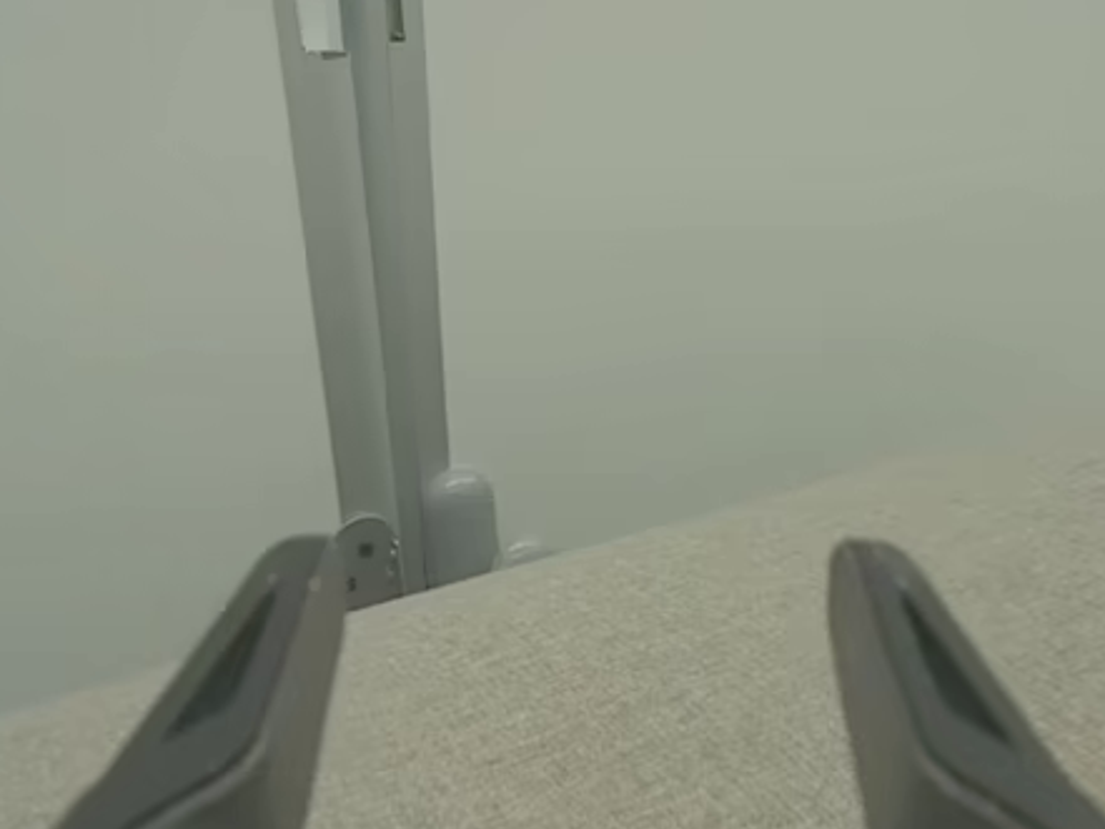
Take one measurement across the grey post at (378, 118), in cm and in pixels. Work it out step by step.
Real span ≈ 6.9 cm
Edge pixels: (288, 129), (430, 113)
Apparent span = √((430 - 288)² + (129 - 113)²) = 143 px
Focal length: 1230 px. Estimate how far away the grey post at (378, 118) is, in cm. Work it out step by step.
Depth = focal length · real span / apparent span = 1230 · 6.9 / 143 = 59.3 cm
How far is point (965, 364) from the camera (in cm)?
80.2
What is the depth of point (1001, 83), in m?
0.715
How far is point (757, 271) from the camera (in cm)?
69.8
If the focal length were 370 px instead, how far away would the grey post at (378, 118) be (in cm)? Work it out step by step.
Depth = focal length · real span / apparent span = 370 · 6.9 / 143 = 17.9 cm
